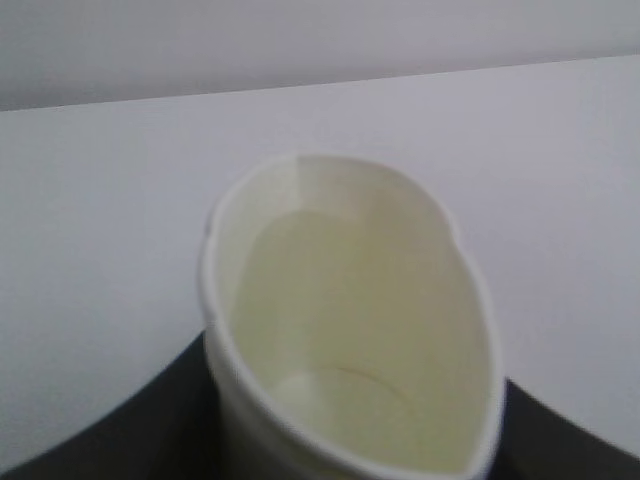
true distance the spot at pixel x=31, y=222 to the spot at pixel x=555, y=373 = 22.7 cm
distance from the spot at pixel x=9, y=282 to the spot at pixel x=392, y=91 = 28.1 cm
viewer distance to the spot at pixel x=31, y=222 = 22.5 cm
depth at the spot at pixel x=475, y=263 = 22.3 cm
camera range to the spot at pixel x=155, y=102 = 33.2 cm
3D distance between the spot at pixel x=475, y=263 and the spot at pixel x=579, y=368 = 5.9 cm
estimated depth of the spot at pixel x=9, y=282 = 19.4 cm
the spot at pixel x=392, y=91 camera depth = 37.5 cm
